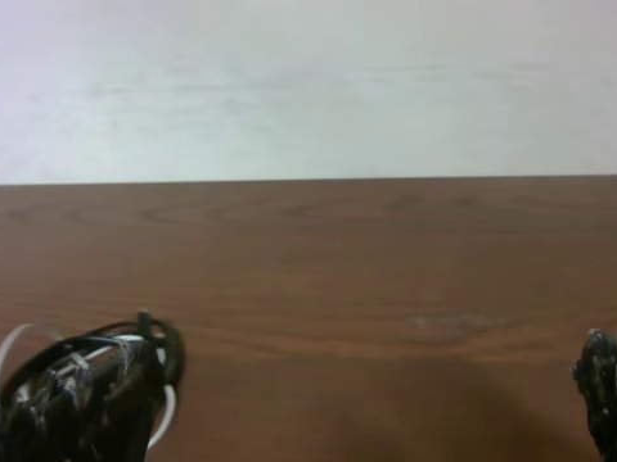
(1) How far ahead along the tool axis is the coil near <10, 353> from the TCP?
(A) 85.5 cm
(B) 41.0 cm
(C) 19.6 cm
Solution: (C)
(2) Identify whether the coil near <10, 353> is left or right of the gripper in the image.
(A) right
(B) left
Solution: (B)
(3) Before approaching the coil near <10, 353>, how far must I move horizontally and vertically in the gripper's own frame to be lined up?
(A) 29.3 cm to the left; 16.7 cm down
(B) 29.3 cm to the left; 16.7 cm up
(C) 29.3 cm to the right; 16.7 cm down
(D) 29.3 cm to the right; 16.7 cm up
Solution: (A)
